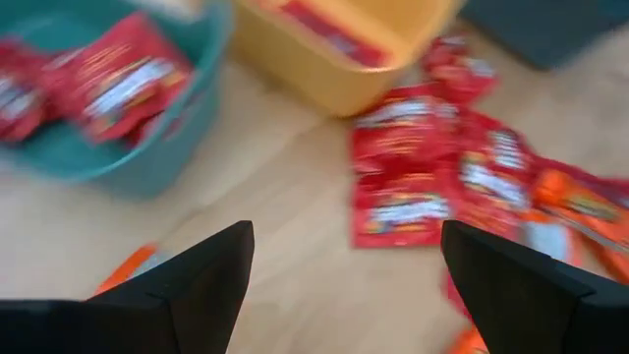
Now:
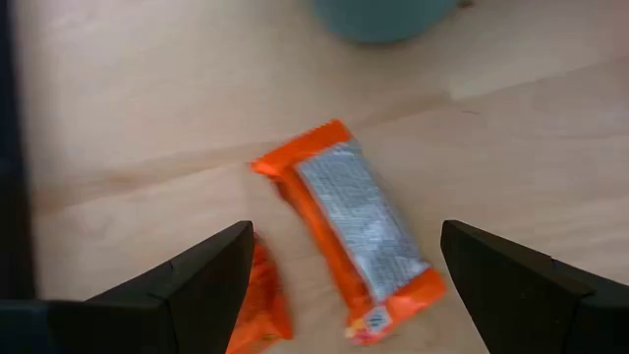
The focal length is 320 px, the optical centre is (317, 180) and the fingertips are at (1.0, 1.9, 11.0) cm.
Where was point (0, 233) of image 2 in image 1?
out of view
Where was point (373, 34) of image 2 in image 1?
[149, 189]
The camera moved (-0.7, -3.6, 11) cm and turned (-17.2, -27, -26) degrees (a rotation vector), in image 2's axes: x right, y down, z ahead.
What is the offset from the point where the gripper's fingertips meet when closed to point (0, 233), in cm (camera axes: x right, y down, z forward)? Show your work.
Same point in image 1: out of view, so can't triangulate
Depth ≈ 14.7 cm
Right of the camera ≈ -14.8 cm
Down from the camera ≈ 2.5 cm
Offset = (right, down, depth) − fingertips = (-14.8, 2.5, 14.7) − (1.0, 1.9, 11.0) = (-15.8, 0.6, 3.7) cm
Between the fingers? no
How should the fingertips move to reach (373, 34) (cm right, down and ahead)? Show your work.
Same point in image 1: (149, 189)
Lens distortion: small, but the point shifts too little to triangulate reliably
Depth ≈ 12.6 cm
Right of the camera = (x − centre x) × depth / focal length = (373 − 317) × 12.6 / 320 = 2.2 cm
Down from the camera = (y − centre y) × depth / focal length = (34 − 180) × 12.6 / 320 = -5.7 cm
Offset = (right, down, depth) − fingertips = (2.2, -5.7, 12.6) − (1.0, 1.9, 11.0) = (1.2, -7.6, 1.6) cm
Between the fingers? no
